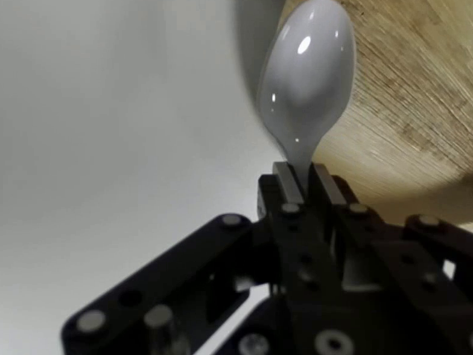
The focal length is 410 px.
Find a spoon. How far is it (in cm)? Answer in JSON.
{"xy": [306, 69], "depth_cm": 16.7}
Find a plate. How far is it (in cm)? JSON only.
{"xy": [442, 44], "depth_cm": 24.5}
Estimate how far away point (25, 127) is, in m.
0.23
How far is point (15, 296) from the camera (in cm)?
28.1
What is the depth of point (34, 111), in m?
0.22
